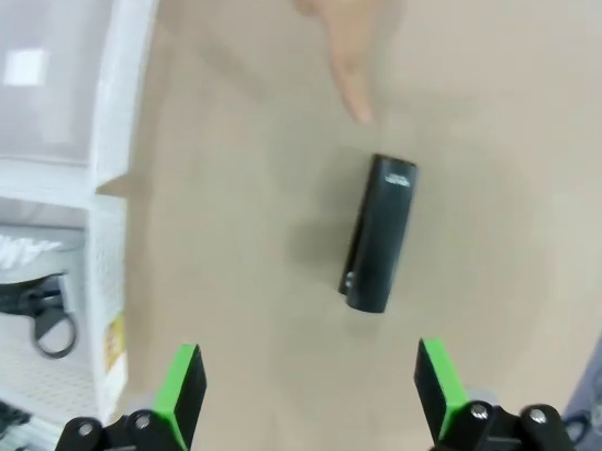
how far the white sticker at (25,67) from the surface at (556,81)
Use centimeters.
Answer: 49.0 centimeters
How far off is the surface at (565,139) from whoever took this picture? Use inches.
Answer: 11.7 inches
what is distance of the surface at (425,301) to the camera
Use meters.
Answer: 0.333 meters
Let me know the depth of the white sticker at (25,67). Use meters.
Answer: 0.298 meters
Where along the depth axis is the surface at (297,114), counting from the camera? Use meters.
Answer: 0.304 meters
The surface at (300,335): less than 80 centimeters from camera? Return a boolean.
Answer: true
